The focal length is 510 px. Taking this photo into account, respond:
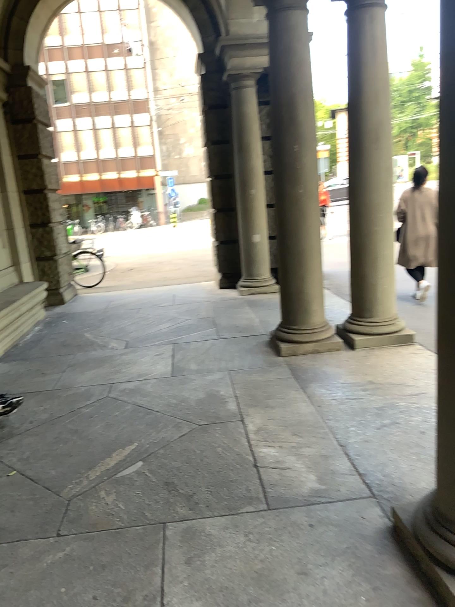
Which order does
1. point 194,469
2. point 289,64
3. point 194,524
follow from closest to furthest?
point 194,524
point 194,469
point 289,64

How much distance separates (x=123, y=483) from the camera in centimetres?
267

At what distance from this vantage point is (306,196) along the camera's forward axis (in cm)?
446

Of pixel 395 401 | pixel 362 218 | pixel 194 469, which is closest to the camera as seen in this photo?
pixel 194 469

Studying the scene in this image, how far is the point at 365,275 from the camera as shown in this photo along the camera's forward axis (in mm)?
4672

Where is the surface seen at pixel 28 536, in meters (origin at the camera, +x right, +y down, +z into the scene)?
(-0.90, 1.09, 2.31)

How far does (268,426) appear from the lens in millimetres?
3195

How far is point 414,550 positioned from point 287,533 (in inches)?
20.8

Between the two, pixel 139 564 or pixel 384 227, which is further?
pixel 384 227

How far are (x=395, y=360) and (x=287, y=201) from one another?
5.39ft

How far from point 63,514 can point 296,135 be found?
3376mm

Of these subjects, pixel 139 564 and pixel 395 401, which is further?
pixel 395 401

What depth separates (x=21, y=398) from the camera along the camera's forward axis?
3941 millimetres

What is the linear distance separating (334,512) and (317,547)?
25 centimetres

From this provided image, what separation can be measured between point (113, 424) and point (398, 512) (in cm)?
195

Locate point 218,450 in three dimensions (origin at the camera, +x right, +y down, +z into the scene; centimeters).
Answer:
(-5, 89, 294)

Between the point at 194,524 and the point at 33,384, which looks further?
the point at 33,384

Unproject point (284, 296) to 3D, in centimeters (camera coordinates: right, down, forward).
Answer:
(54, 0, 468)

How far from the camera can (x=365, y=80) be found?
430cm

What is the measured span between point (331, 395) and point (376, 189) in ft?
6.54

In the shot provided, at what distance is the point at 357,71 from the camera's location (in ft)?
14.0

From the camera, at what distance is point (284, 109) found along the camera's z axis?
4254mm

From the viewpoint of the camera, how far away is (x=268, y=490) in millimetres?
2510
